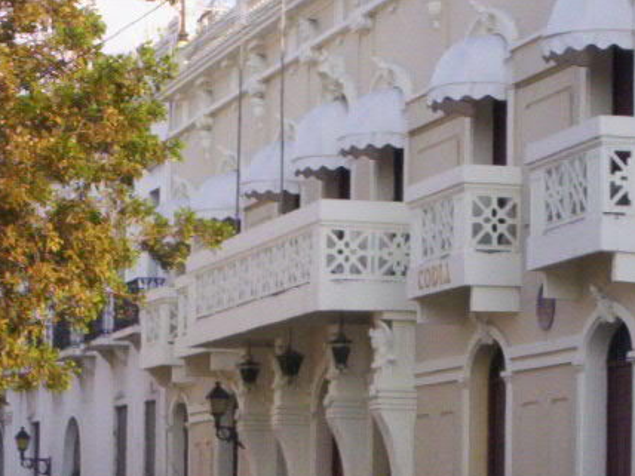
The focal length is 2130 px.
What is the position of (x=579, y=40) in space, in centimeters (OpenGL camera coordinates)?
(317, 239, -2591)

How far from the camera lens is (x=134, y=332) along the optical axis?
45.7m

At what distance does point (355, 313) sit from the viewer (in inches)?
1251

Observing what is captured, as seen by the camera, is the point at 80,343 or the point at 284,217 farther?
the point at 80,343

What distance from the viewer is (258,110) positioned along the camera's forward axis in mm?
40205

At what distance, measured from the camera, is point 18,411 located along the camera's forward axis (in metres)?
57.3

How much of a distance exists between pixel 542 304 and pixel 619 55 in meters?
3.35

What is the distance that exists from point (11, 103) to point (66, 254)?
5.14 feet

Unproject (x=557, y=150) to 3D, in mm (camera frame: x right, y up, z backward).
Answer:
(2880, 1052, -25640)

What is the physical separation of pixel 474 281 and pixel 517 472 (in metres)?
2.78

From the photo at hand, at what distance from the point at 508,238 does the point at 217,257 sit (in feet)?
26.9

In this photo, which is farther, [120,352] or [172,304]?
[120,352]

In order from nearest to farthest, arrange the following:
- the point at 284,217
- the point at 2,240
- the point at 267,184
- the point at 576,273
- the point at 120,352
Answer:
1. the point at 2,240
2. the point at 576,273
3. the point at 284,217
4. the point at 267,184
5. the point at 120,352

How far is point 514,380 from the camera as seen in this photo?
93.8ft

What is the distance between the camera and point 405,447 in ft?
104

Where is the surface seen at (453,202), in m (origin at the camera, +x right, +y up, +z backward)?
(1.79, 0.47, -28.11)

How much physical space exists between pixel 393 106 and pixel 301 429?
669 cm

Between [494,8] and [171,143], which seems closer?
[171,143]

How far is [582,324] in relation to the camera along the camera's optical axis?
26.6m

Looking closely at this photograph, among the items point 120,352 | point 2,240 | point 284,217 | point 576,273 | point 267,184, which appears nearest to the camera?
point 2,240

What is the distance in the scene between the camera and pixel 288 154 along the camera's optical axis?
3626 cm

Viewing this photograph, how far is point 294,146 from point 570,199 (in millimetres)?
9887

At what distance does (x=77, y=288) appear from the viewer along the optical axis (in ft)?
66.4
